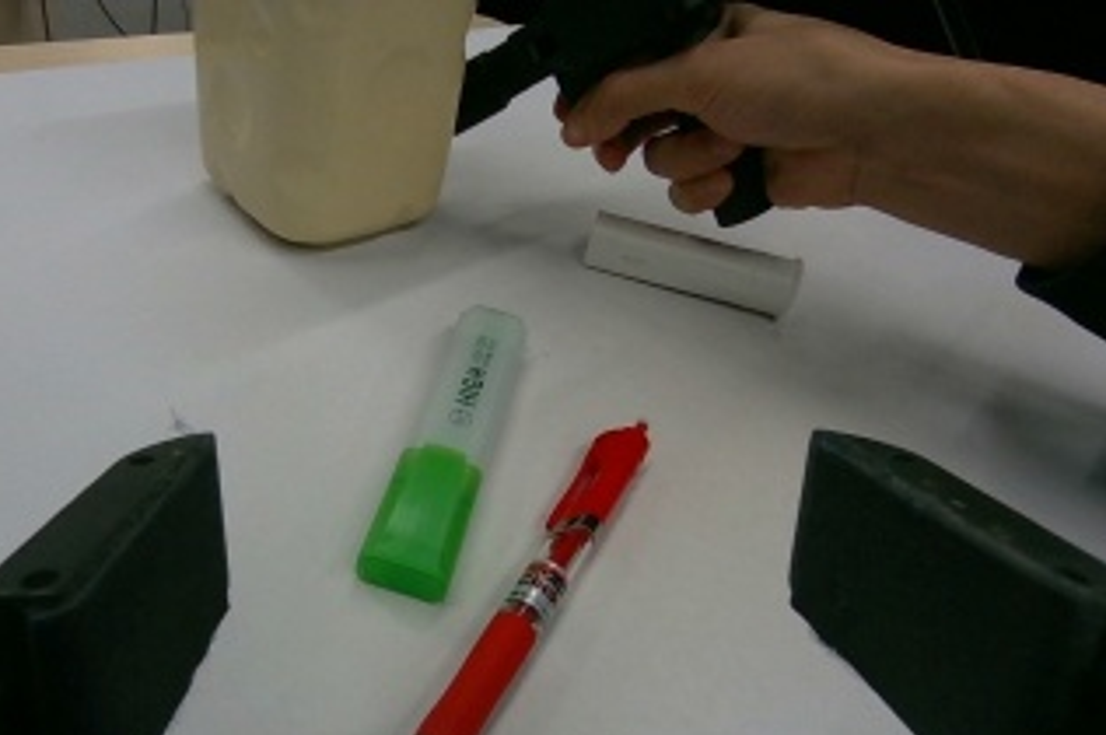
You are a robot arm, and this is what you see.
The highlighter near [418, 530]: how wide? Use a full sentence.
For the highlighter near [418, 530], the width is 2.1 cm.
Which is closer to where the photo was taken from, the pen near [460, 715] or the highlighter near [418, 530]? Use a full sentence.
Between the highlighter near [418, 530] and the pen near [460, 715], the nearer to the camera turns out to be the pen.
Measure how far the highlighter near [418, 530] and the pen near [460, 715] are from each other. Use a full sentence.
The direct distance between the highlighter near [418, 530] and the pen near [460, 715] works out to 4.9 cm.
